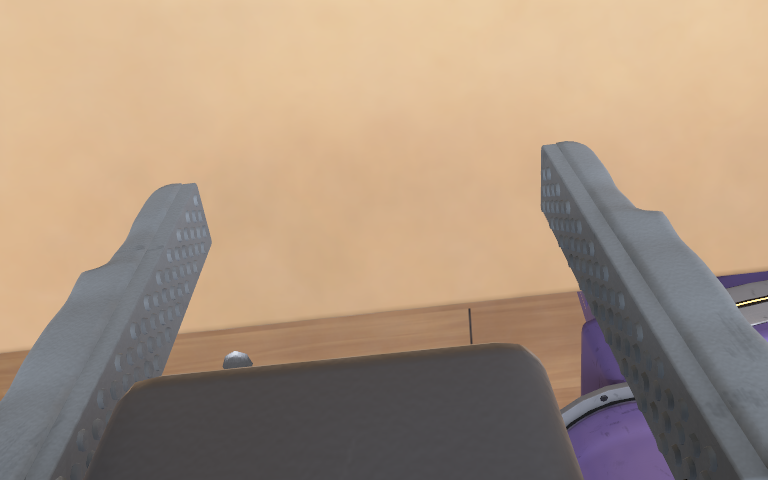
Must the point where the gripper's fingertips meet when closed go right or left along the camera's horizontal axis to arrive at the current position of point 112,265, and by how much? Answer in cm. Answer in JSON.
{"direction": "left", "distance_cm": 4.8}

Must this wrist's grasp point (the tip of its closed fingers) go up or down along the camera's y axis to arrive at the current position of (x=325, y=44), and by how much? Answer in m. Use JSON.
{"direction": "up", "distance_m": 0.109}

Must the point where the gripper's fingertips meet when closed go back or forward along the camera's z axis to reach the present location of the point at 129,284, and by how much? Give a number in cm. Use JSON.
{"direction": "back", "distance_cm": 4.1}

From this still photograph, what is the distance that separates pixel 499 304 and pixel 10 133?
1.228 m

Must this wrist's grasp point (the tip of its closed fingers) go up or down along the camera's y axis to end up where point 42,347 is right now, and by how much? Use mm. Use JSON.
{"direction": "down", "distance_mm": 28}

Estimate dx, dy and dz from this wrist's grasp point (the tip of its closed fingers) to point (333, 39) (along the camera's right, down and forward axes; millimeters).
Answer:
(-28, -112, 260)

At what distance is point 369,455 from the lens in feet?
0.138

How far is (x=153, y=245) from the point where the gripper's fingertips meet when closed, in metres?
0.053

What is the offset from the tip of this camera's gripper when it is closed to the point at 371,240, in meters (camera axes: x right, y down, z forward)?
(-0.006, 0.011, 0.328)

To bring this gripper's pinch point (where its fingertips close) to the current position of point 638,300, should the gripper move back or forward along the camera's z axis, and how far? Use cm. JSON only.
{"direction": "back", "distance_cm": 6.2}

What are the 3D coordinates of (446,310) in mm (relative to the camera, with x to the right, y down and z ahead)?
(139, 157, 1556)

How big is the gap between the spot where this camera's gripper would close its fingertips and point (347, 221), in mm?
321

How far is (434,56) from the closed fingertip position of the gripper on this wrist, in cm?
28.8

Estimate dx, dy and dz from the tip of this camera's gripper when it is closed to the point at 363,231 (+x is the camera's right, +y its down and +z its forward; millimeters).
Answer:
(-11, 5, 324)

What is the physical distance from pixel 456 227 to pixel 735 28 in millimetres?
215

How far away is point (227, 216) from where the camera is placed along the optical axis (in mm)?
484

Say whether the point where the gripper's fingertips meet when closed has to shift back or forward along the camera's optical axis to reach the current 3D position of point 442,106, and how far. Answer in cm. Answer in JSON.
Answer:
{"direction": "forward", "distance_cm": 28.2}

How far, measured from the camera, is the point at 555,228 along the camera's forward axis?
0.153m

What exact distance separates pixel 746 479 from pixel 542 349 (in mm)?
1591

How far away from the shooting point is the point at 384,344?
1.597m
